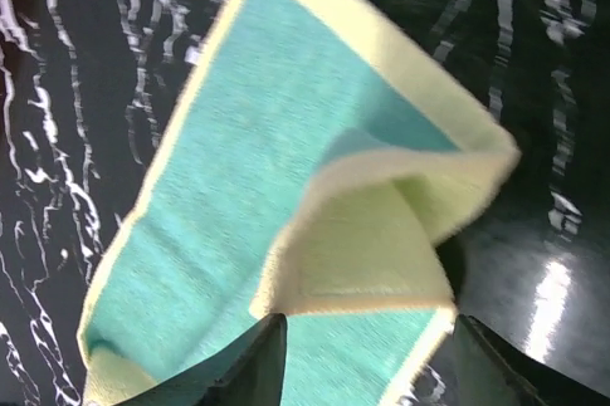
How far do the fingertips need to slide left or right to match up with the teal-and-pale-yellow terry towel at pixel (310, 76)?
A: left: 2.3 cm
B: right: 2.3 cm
A
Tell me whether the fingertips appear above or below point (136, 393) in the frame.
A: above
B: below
A
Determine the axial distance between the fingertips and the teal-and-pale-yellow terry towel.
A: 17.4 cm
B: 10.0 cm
B
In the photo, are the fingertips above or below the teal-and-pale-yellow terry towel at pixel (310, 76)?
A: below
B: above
A
